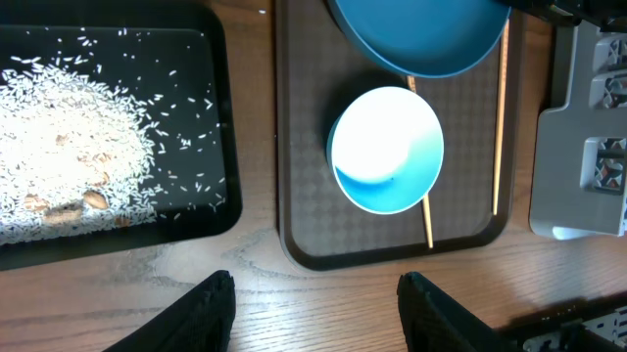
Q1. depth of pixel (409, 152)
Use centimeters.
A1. 34.6 centimeters.

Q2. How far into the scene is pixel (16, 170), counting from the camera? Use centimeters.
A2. 24.7 centimeters.

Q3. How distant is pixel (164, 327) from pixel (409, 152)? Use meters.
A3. 0.318 meters.

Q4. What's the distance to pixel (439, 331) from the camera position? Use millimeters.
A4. 67 millimeters.

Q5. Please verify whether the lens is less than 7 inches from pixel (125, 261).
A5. Nope.

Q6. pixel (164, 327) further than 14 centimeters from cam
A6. Nope.

